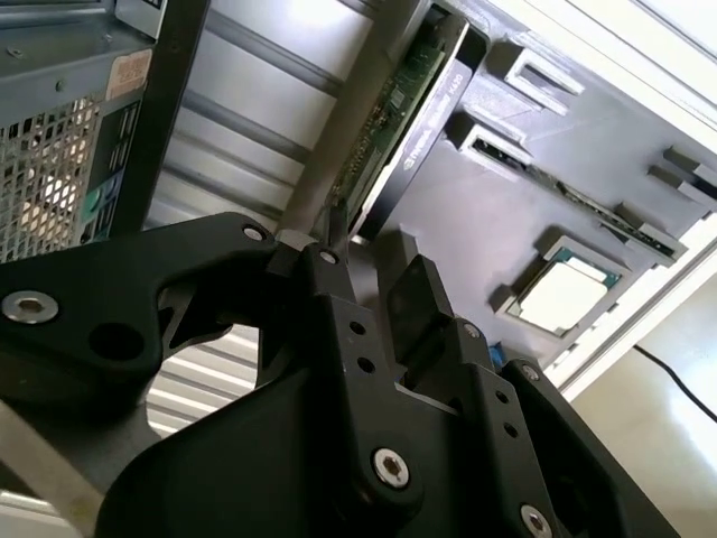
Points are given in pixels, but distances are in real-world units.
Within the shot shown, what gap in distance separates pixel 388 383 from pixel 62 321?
2.01 inches

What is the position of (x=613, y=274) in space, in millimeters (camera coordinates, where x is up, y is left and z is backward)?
(-4, -153, -263)

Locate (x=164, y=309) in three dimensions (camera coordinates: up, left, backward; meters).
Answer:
(-0.008, 0.037, -0.084)

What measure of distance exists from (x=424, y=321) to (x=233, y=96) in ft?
0.53

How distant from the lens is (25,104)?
12.0 cm

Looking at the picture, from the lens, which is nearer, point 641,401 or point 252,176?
point 252,176

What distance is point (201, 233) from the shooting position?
0.314 ft

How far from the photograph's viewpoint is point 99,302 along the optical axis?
67 mm

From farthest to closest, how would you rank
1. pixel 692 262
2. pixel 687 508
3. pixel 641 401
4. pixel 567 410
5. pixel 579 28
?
pixel 687 508 > pixel 641 401 > pixel 692 262 > pixel 579 28 > pixel 567 410

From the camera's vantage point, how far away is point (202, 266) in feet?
0.29

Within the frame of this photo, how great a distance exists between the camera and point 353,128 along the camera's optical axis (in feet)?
0.74

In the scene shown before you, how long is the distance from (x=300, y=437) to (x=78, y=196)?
0.17 meters

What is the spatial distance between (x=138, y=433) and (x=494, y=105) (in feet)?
0.70

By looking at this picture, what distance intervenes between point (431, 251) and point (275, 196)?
97mm

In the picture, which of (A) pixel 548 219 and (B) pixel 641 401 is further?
(B) pixel 641 401

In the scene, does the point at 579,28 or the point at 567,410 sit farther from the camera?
the point at 579,28

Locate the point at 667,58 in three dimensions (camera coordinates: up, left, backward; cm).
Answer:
(10.4, -15.3, -21.7)

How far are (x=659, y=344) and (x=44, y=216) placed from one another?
1.74 m

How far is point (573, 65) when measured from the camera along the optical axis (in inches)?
8.45

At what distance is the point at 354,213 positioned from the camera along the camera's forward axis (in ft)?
0.57

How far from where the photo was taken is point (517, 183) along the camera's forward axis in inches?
9.61

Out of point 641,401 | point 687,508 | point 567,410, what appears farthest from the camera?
point 687,508

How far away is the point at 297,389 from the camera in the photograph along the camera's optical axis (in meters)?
0.08
